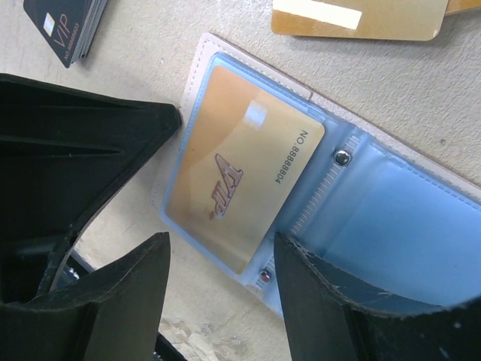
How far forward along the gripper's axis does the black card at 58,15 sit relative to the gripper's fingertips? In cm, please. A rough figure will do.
11 centimetres
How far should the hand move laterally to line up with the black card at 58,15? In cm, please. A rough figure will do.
Left 9 centimetres
